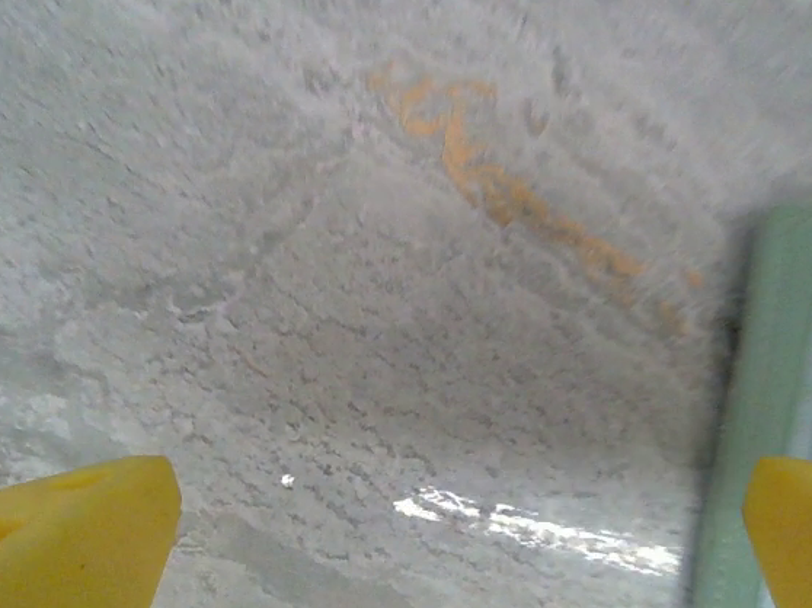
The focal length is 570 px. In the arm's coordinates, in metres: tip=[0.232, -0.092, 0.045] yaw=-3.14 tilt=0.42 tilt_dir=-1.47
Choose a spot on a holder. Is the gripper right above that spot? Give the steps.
Holder: pixel (802, 406)
Where the gripper would land: (467, 428)
Offset right in the image ≈ 0.069 m
Offset up in the image ≈ 0.007 m
Image right, in the arm's axes = (cos(yaw), sin(yaw)) = (cos(-3.14), sin(-3.14)) = (-1.000, -0.002)
Image up, in the arm's axes = (-sin(yaw), cos(yaw)) = (0.002, -1.000)
Move = offset right × image right + offset up × image up = 0.069 × (-1.000, -0.002) + 0.007 × (0.002, -1.000) = (-0.069, -0.007) m
Goal = tip + move = (0.232, -0.092) + (-0.069, -0.007) = (0.163, -0.099) m
Length of the move = √((-0.069)² + (-0.007)²) = 0.069 m
Lined up (within 0.02 m)? 0.069 ≥ 0.02, so no
